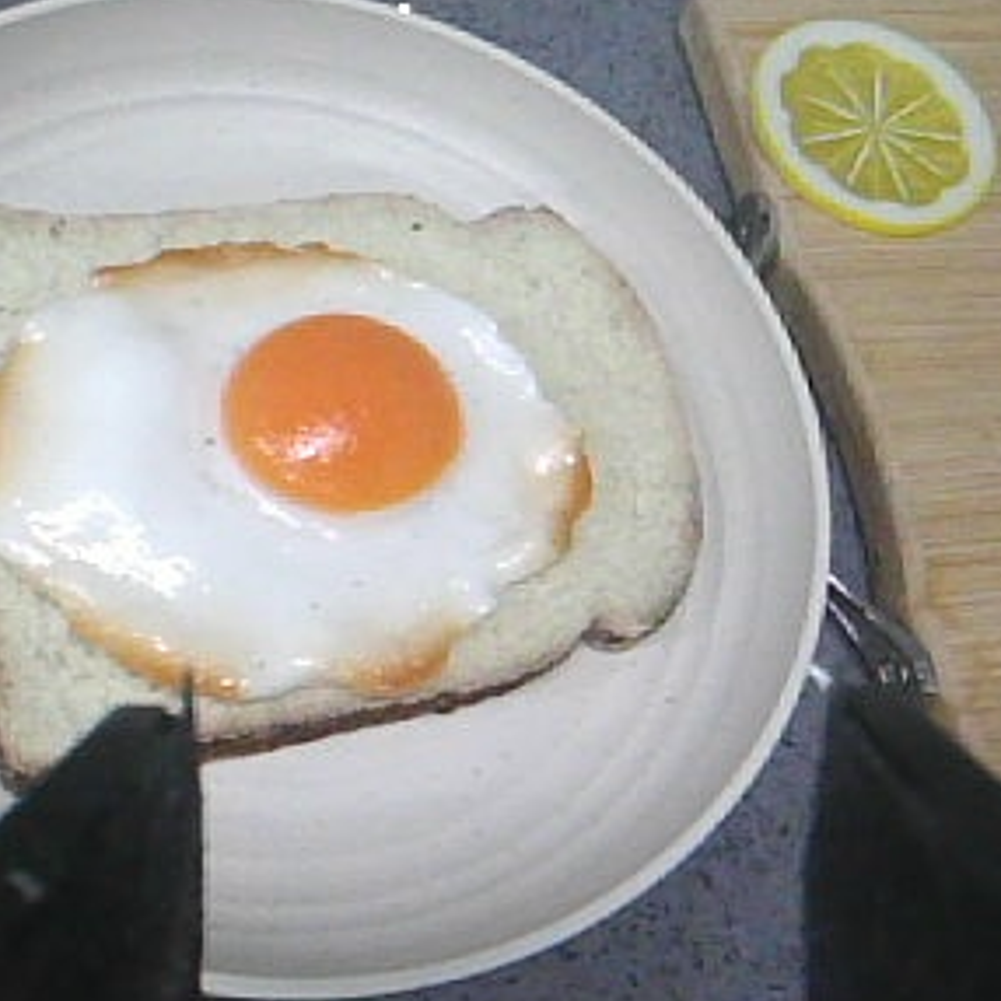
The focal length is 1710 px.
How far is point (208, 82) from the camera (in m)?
0.348
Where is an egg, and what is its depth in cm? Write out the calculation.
Pixel: (274, 467)
Edges: (91, 282), (450, 641)
Size in pixels = √((450 − 91)² + (641 − 282)²) = 508 px
Actual size ≈ 8.9 cm
Distance from the camera = focal length × actual size / size in pixels = 1710 × 8.9 / 508 = 30.0 cm
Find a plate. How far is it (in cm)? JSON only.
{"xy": [407, 852], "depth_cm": 28.6}
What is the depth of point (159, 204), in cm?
33.8
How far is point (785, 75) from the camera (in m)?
0.384
